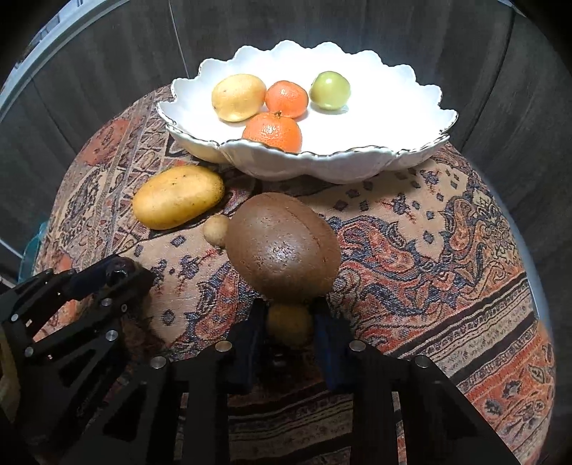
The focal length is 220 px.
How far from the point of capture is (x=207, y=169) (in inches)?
6.09

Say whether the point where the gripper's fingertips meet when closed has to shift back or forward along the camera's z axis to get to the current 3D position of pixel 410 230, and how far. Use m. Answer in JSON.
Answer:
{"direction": "forward", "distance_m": 0.022}

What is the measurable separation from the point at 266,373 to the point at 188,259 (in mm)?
94

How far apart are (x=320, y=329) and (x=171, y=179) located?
0.471 ft

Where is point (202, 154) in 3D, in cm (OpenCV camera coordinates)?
(-6.1, -6.4, 13.7)

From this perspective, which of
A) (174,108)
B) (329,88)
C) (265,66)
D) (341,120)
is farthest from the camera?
(265,66)

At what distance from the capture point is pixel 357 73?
222 millimetres

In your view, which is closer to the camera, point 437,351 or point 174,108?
point 437,351

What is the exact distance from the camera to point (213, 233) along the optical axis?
13.9 centimetres

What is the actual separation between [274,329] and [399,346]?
8.0 centimetres

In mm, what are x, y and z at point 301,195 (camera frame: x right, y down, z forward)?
(10, -39, 170)

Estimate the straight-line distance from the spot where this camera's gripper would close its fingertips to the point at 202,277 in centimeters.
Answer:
6.3

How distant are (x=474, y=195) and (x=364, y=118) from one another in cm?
14.9

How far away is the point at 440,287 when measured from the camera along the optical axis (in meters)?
0.131

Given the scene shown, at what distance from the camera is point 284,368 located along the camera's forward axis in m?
0.114

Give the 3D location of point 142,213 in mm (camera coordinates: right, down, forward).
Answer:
(-109, -24, 137)

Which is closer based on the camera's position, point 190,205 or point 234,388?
point 234,388

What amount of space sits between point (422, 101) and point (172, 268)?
0.283 meters

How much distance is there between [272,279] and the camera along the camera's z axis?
0.096 m

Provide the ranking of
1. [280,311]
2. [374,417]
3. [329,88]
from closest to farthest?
[374,417] < [280,311] < [329,88]

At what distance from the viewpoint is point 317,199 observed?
0.548ft

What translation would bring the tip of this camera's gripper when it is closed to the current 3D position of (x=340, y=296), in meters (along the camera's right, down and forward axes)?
(0.031, -0.005, 0.004)

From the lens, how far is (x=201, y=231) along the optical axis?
6.25 inches

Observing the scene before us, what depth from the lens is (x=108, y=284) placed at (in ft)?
0.381

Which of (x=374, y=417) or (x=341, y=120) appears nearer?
(x=374, y=417)

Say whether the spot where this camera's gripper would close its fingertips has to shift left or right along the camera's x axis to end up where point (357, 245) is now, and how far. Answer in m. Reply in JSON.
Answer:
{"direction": "right", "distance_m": 0.046}

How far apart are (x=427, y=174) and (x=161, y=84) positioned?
56.4cm
